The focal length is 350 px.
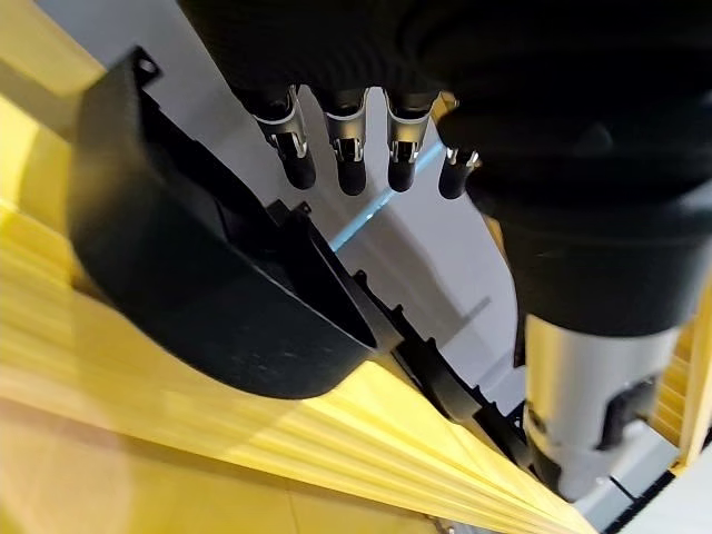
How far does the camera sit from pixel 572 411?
82 millimetres

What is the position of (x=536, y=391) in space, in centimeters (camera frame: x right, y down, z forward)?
(4.4, 2.6, 8.8)

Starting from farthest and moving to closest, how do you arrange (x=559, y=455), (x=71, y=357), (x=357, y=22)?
(x=71, y=357) > (x=559, y=455) > (x=357, y=22)

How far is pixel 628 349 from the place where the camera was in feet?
0.218

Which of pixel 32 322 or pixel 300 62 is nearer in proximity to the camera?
pixel 300 62

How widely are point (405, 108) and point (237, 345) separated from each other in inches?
4.81

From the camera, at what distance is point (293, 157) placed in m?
0.165

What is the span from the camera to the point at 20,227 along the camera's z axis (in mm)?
110

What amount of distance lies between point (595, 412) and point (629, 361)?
0.018 m

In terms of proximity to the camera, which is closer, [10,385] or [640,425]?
[640,425]

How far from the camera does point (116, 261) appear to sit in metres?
0.108

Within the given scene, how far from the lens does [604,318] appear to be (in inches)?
2.53

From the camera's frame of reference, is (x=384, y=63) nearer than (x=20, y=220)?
Yes

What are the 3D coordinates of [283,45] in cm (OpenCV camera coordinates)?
(-1.6, -4.9, 7.2)

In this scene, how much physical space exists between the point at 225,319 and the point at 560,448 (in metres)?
0.105

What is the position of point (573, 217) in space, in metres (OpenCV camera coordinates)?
(0.033, -0.011, 0.055)

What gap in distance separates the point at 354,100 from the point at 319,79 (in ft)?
0.296

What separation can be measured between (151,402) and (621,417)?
16.4 centimetres

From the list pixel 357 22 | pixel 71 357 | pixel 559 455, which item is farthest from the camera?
pixel 71 357

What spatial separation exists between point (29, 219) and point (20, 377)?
0.059m

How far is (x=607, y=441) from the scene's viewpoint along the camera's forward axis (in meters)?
0.084

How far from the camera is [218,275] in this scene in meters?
0.111

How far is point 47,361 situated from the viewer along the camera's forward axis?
12.5 centimetres
